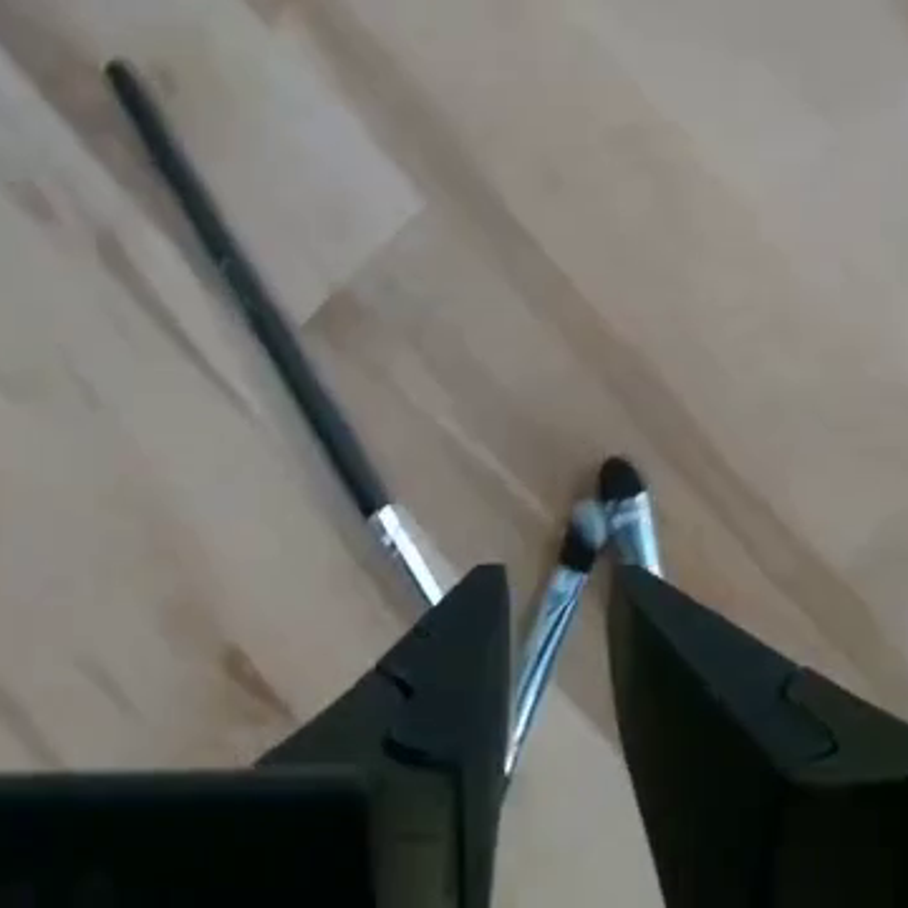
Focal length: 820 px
**Tell me the sideways offset of the dark-handled brush at pixel (321, 414) relative to the end effector.**
Roughly 0.044 m to the left.

**How far must the end effector move forward until its tips are level with the dark-handled brush at pixel (321, 414)?**
Estimated 0.058 m.

